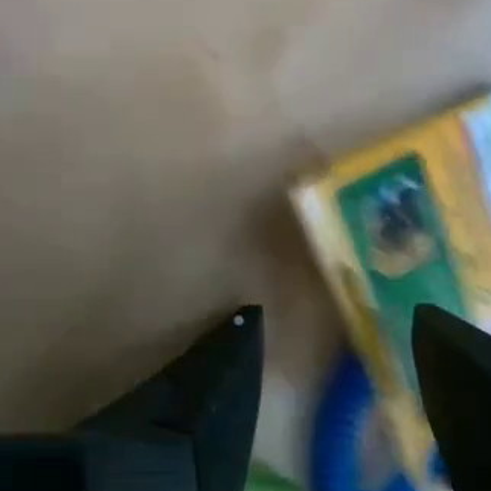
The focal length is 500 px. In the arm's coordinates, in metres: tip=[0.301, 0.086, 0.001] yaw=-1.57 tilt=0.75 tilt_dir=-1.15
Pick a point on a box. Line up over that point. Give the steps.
Box: at (436, 244)
Spot straight below the gripper: (350, 334)
Offset right in the image ≈ 0.030 m
Offset up in the image ≈ 0.019 m
Image right, in the arm's axes = (cos(yaw), sin(yaw)) = (cos(-1.57), sin(-1.57)) = (0.001, -1.000)
Image up, in the arm's axes = (-sin(yaw), cos(yaw)) = (1.000, 0.001)
Move = offset right × image right + offset up × image up = 0.030 × (0.001, -1.000) + 0.019 × (1.000, 0.001) = (0.019, -0.030) m
New position = tip + move = (0.301, 0.086) + (0.019, -0.030) = (0.320, 0.056) m
Distance to move = √(0.019² + (-0.030)²) = 0.036 m
Lined up already (within 0.02 m)? 0.036 ≥ 0.02, so no
